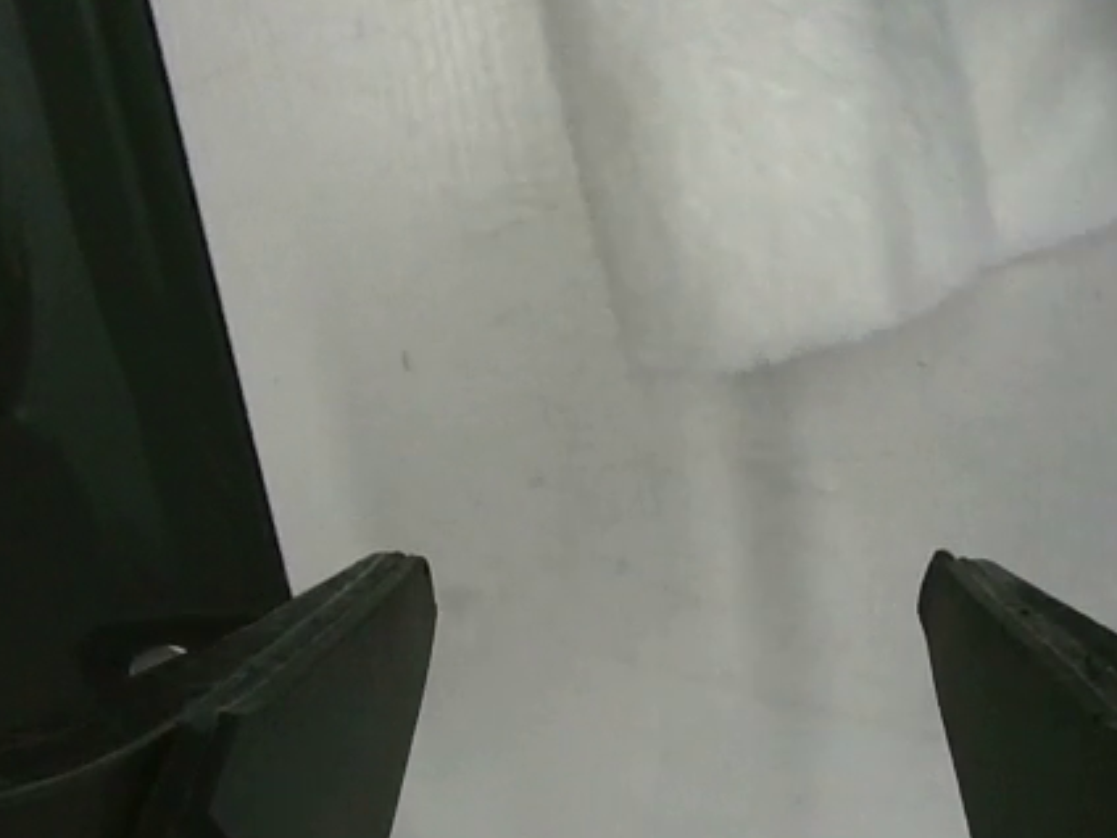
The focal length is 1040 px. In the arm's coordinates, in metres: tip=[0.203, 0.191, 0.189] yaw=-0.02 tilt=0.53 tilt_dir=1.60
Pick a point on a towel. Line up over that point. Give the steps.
Towel: at (1005, 67)
Going straight down, the gripper lands at: (683, 291)
Offset right in the image ≈ 0.093 m
Offset up in the image ≈ 0.067 m
Image right, in the arm's axes = (cos(yaw), sin(yaw)) = (cos(-0.02), sin(-0.02)) = (1.000, -0.020)
Image up, in the arm's axes = (-sin(yaw), cos(yaw)) = (0.020, 1.000)
Move = offset right × image right + offset up × image up = 0.093 × (1.000, -0.020) + 0.067 × (0.020, 1.000) = (0.094, 0.065) m
New position = tip + move = (0.203, 0.191) + (0.094, 0.065) = (0.297, 0.256) m
Length of the move = √(0.094² + 0.065²) = 0.114 m
Lined up before moving (within 0.02 m)? 0.114 ≥ 0.02, so no
